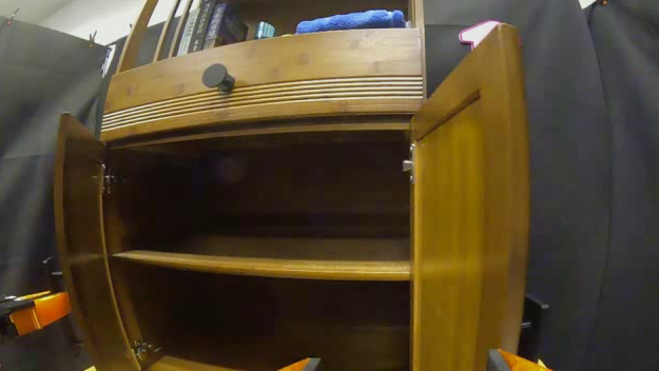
For pixel (244, 250) versus the blue cloth at (349, 21), the deeper object is pixel (244, 250).
The z-distance from the camera to the wooden shoe cabinet at (267, 66) is 18.5 in.
Between pixel (259, 170) and pixel (471, 233), the greater distance from the camera belongs to pixel (259, 170).
In this photo, of pixel (655, 256) and the drawer knob at (217, 78), the one closer to the camera is the drawer knob at (217, 78).
Between the drawer knob at (217, 78) and pixel (355, 121), the distance is 8.3 in.
